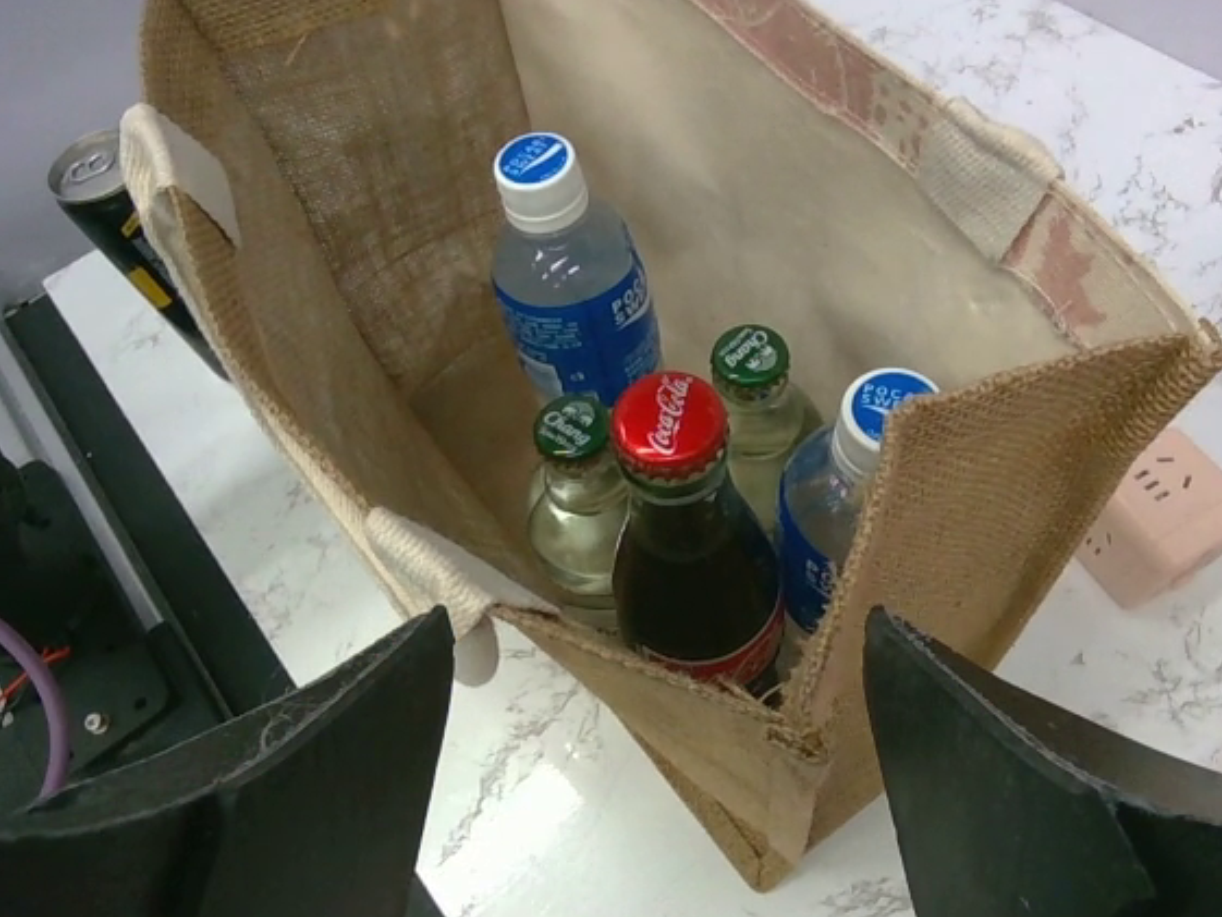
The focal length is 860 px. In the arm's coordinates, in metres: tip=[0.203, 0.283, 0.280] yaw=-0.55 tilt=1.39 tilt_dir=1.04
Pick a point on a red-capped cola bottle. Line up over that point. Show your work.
Red-capped cola bottle: pixel (698, 591)
Going straight down, the gripper lands at: (717, 859)
Error right in the image ≈ 0.003 m
Error up in the image ≈ 0.048 m
Image right, in the arm's axes = (cos(yaw), sin(yaw)) = (cos(-0.55), sin(-0.55)) = (0.853, -0.523)
Image up, in the arm's axes = (-sin(yaw), cos(yaw)) = (0.523, 0.853)
Move = error right · image right + error up · image up = 0.003 · (0.853, -0.523) + 0.048 · (0.523, 0.853) = (0.028, 0.039) m
Target = tip + move = (0.203, 0.283) + (0.028, 0.039) = (0.231, 0.322) m
Distance to move = √(0.028² + 0.039²) = 0.048 m
Already lined up (within 0.02 m)? 0.048 ≥ 0.02, so no
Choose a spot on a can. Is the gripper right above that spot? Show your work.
Can: pixel (88, 177)
Going straight down, the gripper lands at: (717, 859)
Error right in the image ≈ -0.289 m
Error up in the image ≈ 0.291 m
Image right, in the arm's axes = (cos(yaw), sin(yaw)) = (cos(-0.55), sin(-0.55)) = (0.853, -0.523)
Image up, in the arm's axes = (-sin(yaw), cos(yaw)) = (0.523, 0.853)
Move = error right · image right + error up · image up = -0.289 · (0.853, -0.523) + 0.291 · (0.523, 0.853) = (-0.094, 0.399) m
Target = tip + move = (0.203, 0.283) + (-0.094, 0.399) = (0.109, 0.682) m
Distance to move = √((-0.094)² + 0.399²) = 0.410 m
Lined up (within 0.02 m)? 0.410 ≥ 0.02, so no
